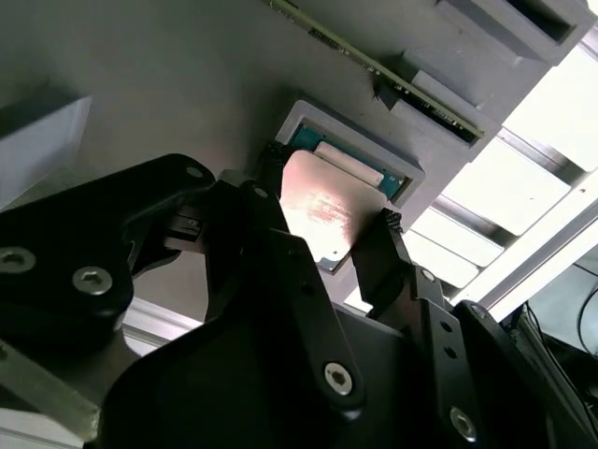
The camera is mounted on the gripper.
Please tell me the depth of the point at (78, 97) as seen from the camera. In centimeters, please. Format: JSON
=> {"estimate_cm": 14}
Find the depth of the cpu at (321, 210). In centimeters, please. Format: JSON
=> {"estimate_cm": 14}
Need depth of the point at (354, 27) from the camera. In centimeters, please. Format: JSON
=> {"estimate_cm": 12}
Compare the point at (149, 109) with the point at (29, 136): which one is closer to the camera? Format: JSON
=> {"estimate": "point at (29, 136)"}
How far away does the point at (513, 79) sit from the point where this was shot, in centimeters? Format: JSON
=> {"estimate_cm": 13}
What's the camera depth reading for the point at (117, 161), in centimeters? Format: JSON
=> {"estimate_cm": 15}
